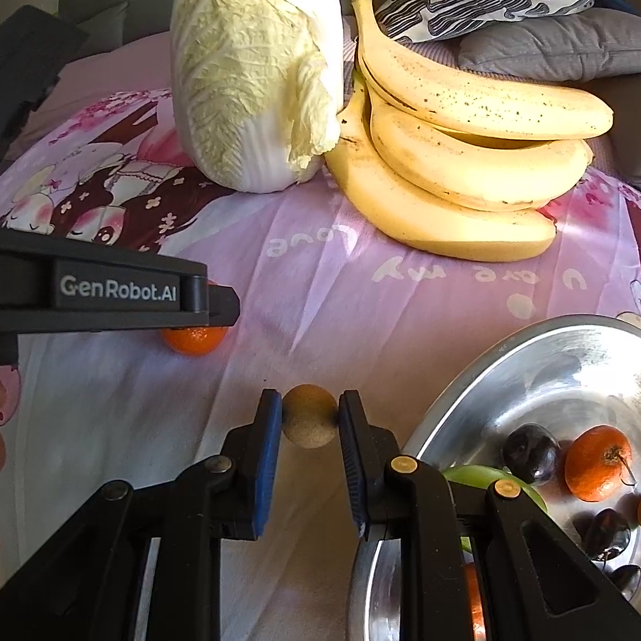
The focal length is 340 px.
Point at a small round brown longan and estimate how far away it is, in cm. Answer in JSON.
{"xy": [307, 408], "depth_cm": 12.7}
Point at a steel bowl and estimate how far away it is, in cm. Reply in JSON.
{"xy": [570, 375], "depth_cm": 14.0}
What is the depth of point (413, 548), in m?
0.054
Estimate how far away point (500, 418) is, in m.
0.140
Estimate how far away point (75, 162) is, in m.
0.301
